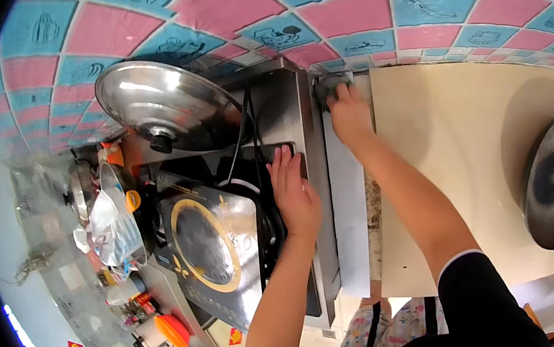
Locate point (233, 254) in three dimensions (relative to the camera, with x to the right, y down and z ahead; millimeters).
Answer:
(-82, 142, 387)

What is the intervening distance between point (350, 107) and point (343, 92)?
0.060 meters

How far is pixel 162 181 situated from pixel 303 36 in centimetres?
37.9

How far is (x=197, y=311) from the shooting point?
94.1 centimetres

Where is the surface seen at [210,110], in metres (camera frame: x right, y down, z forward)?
(-0.104, -0.093, 0.327)

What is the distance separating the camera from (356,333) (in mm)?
521

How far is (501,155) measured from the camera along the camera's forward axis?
1.027ft

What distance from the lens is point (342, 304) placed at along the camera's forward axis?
4.559 ft

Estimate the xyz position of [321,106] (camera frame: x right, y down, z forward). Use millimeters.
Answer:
(100, -154, 502)

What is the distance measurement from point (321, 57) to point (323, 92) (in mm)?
110

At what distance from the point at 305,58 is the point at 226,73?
14.5 centimetres

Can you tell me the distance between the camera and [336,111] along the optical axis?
40.3cm

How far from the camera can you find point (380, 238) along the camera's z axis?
0.511 m

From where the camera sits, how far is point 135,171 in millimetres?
805

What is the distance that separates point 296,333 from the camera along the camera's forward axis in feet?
0.994

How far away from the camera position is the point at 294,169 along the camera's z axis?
36.6 centimetres
